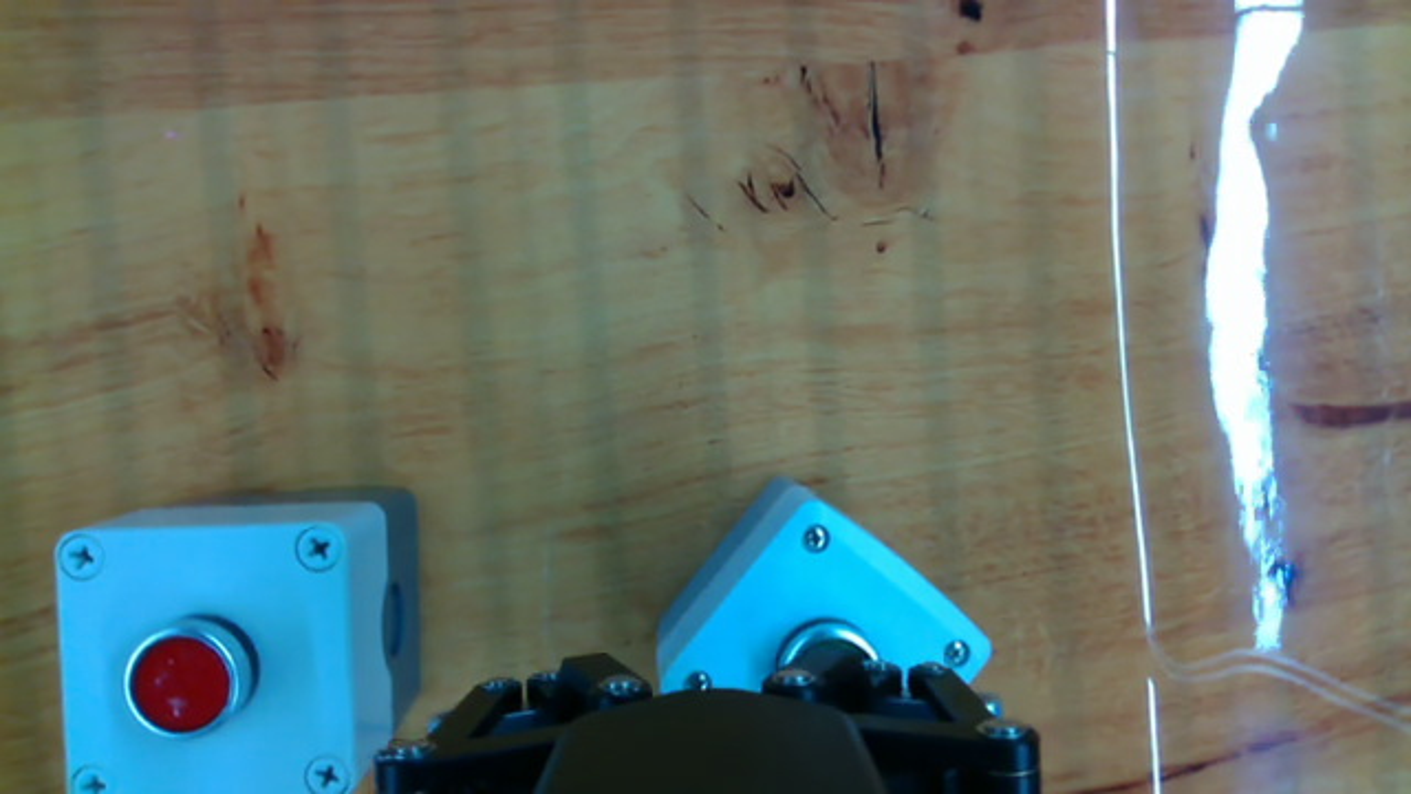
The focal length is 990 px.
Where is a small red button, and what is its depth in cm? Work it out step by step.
Position in the image: (179, 682)
Edges: (131, 685), (230, 685)
Span in pixels = 230 - 131 = 99 px
Actual span: about 2.4 cm
Distance = focal length * actual span / span in pixels = 990 * 2.4 / 99 = 24.0 cm
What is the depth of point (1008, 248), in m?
0.358
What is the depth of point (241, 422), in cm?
34.2
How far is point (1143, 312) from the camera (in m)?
0.363
